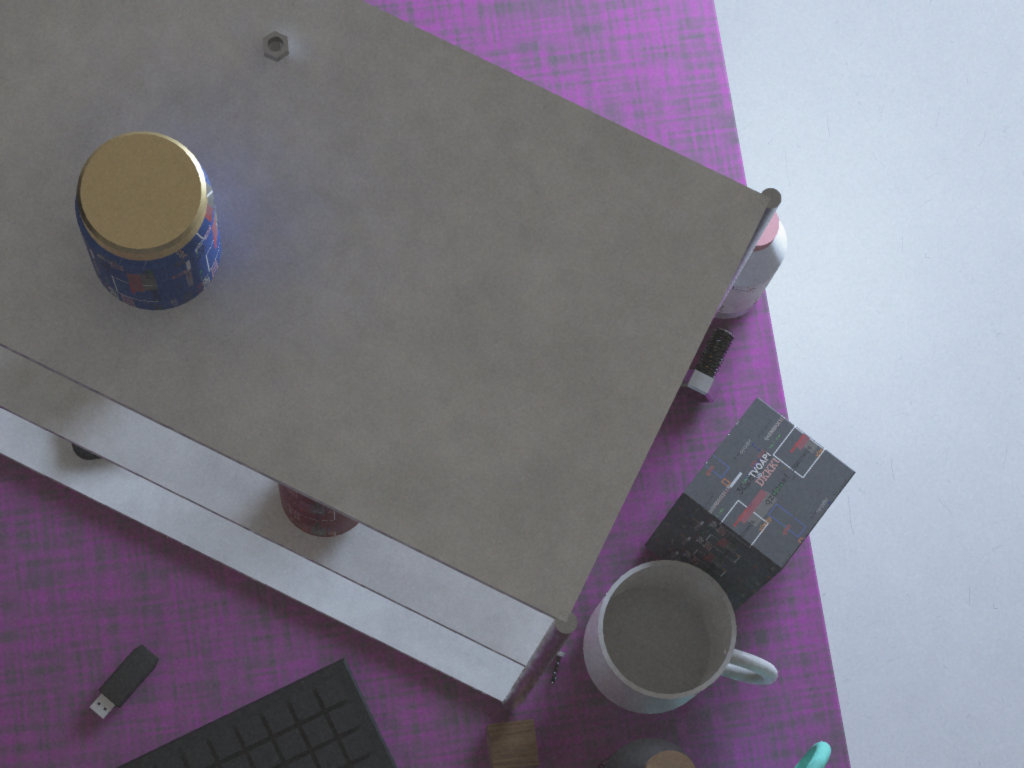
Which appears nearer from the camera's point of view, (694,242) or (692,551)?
(694,242)

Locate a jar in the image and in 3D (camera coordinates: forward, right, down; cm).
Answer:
[148,220], at (114.6, -16.9, -7.6)

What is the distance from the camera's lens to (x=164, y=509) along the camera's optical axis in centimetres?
163.9

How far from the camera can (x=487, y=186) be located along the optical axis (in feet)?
4.153

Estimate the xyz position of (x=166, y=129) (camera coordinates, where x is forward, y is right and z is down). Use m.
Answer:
(1.261, -0.177, -0.130)

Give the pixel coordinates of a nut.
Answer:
[274,38]

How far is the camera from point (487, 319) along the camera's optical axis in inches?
49.20

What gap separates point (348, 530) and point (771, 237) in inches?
13.71

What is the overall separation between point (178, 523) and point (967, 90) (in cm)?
123.1

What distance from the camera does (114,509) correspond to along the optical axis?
1.637 metres

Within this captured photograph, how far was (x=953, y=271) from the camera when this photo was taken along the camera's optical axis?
252.3 cm

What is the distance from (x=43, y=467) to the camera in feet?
5.379

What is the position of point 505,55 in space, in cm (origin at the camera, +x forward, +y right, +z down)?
(173.5, -0.5, -23.2)

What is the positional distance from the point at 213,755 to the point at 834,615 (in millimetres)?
981

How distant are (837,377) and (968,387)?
0.441 ft

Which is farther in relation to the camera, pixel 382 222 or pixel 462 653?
pixel 462 653

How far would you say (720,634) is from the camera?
1600 millimetres

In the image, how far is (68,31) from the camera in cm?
127.0

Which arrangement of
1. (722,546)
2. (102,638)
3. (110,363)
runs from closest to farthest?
(110,363) → (722,546) → (102,638)
